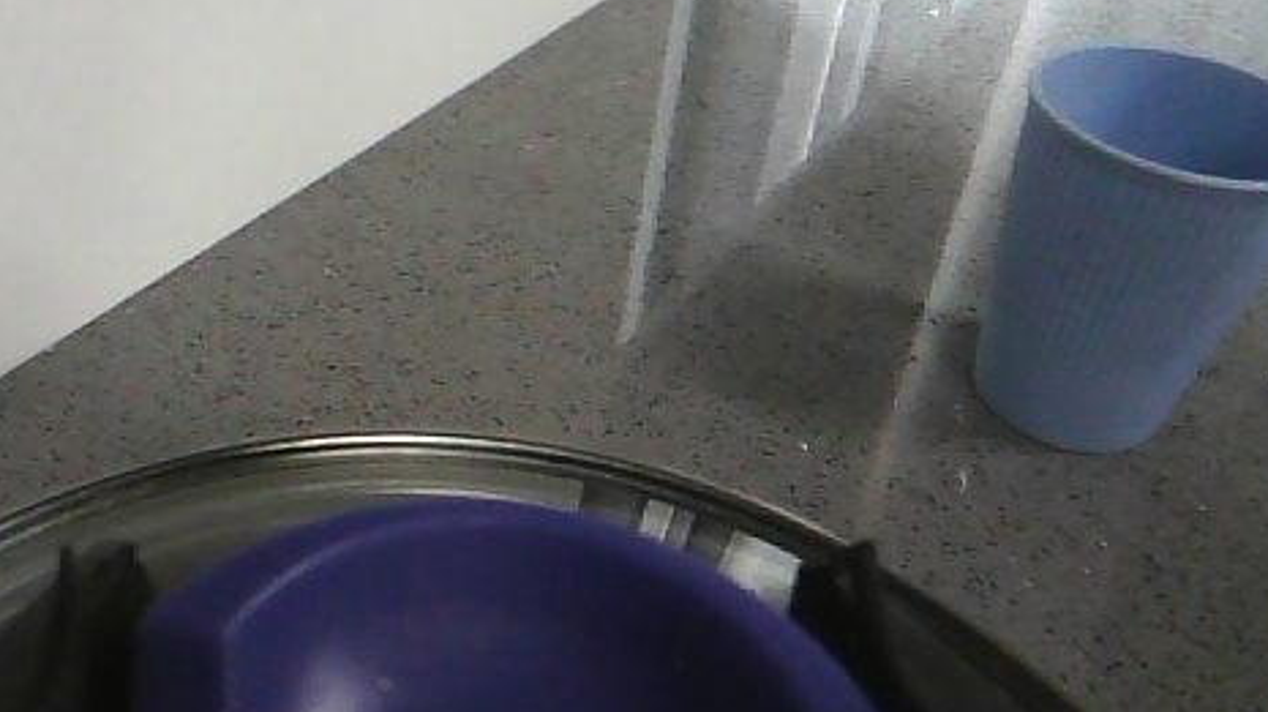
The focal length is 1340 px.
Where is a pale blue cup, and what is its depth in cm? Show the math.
Pixel: (1143, 246)
Edges: (1114, 452), (1197, 59)
Size in the image = sqrt((1197 - 1114)^2 + (452 - 59)^2) = 402 px
Physical size: about 11.9 cm
Distance = focal length * physical size / size in the image = 1340 * 11.9 / 402 = 39.7 cm
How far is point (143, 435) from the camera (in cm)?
37.7
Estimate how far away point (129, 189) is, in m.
0.434
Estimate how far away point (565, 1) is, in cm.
63.1
